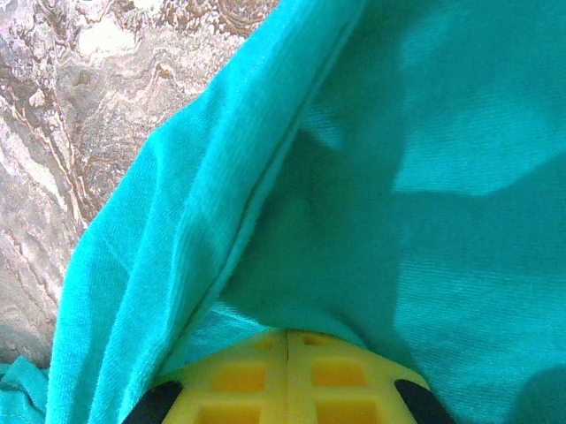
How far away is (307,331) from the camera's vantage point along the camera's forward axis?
0.085 metres

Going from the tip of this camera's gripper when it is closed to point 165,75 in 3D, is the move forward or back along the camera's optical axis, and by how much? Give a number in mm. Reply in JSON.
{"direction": "forward", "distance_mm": 22}

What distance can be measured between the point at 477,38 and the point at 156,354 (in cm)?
9.0

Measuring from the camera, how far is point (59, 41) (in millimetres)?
151

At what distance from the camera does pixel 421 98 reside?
72mm

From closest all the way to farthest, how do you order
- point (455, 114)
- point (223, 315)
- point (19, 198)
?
point (455, 114) < point (223, 315) < point (19, 198)

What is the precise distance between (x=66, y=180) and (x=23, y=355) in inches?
5.00

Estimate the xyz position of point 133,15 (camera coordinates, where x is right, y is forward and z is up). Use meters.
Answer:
(-0.054, 0.121, 0.070)

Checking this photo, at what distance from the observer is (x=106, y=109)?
0.136 m

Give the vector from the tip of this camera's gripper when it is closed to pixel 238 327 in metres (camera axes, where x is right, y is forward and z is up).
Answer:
(-0.014, 0.004, 0.003)

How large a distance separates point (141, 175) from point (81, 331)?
1.73 inches

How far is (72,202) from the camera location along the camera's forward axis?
0.515 feet

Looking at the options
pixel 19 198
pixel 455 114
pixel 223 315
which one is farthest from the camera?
pixel 19 198

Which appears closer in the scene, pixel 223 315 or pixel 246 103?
pixel 246 103

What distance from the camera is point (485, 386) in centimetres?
7.0

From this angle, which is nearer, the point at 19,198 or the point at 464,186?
the point at 464,186

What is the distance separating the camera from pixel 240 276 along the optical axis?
0.090 metres

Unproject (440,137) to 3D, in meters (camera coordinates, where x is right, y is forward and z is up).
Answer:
(0.032, 0.071, 0.015)

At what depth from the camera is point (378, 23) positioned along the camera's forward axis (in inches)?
2.87

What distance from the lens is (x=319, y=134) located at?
0.081 metres

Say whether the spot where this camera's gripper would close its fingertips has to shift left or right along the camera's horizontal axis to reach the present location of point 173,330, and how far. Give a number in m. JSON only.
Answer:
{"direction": "left", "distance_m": 0.024}

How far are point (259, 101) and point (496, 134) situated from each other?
0.155 feet

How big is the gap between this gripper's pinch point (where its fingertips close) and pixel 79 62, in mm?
141

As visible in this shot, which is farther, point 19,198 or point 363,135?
point 19,198

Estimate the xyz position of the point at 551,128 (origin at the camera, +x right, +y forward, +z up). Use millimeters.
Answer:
(48, 62, 15)

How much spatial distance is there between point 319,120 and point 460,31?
0.107 feet

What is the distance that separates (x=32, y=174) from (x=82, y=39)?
0.080m
